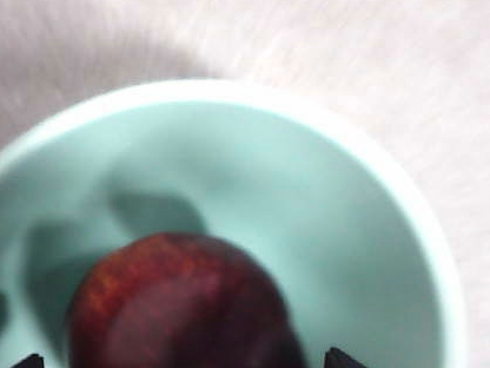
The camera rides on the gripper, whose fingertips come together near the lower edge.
the teal bowl at pixel <337, 208> approach depth from the fingertips: 1 inch.
the dark maroon plum at pixel <184, 361> range from camera: 4 inches.
Camera frame vertical offset sign from the tool axis for the teal bowl at pixel <337, 208>: Up.
